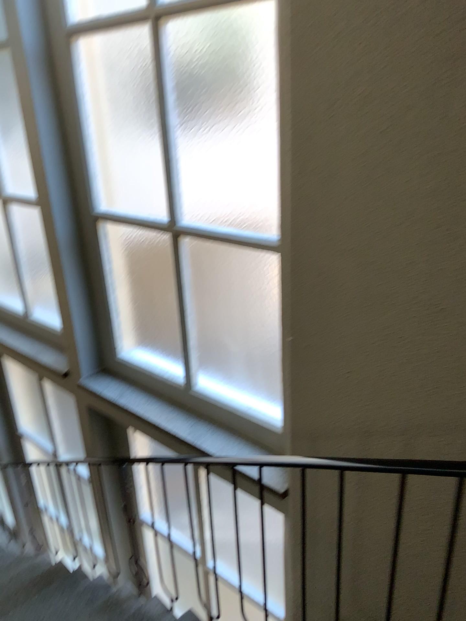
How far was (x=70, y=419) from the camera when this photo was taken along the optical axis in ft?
13.4

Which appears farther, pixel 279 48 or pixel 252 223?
pixel 252 223

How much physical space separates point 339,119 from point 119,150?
1578mm

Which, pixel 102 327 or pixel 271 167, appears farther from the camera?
pixel 102 327

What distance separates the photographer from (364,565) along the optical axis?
189cm

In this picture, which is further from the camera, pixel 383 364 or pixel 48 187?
pixel 48 187

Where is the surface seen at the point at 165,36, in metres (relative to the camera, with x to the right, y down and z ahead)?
(-0.28, -1.11, 2.14)

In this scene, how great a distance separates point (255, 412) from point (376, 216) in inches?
55.2

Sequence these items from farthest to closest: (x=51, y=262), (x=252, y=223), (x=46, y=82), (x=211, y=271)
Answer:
(x=51, y=262)
(x=46, y=82)
(x=211, y=271)
(x=252, y=223)

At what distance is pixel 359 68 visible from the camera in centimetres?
135

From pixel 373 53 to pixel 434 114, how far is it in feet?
0.74

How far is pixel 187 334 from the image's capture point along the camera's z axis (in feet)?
8.54

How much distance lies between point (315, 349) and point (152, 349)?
1.62 meters

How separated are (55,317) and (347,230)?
2561mm

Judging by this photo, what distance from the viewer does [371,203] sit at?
1.45 m

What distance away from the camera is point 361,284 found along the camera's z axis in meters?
1.55

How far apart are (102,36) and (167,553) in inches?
102

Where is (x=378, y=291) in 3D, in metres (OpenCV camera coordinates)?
(0.43, -0.04, 1.52)

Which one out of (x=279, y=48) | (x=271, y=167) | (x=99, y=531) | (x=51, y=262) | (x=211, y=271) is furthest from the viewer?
(x=99, y=531)

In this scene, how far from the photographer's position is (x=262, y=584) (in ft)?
8.51

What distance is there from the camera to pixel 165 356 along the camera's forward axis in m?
3.05

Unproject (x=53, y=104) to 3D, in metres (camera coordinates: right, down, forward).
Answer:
(-0.92, -1.03, 2.64)

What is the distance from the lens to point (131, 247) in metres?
2.83
